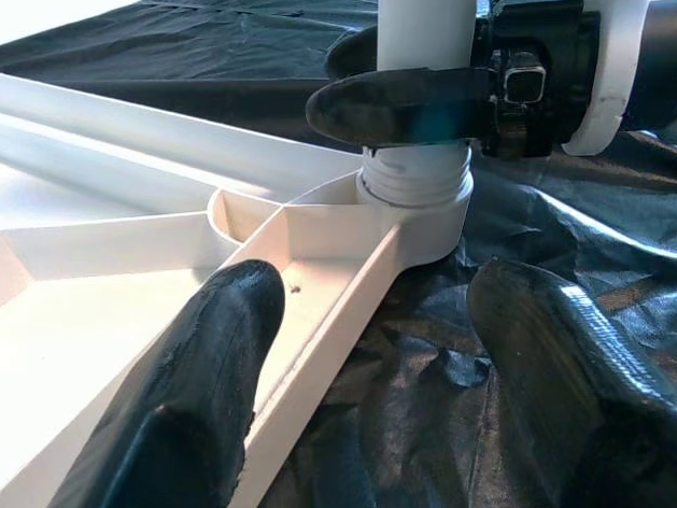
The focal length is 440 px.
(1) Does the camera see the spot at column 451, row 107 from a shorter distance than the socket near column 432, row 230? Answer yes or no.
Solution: Yes.
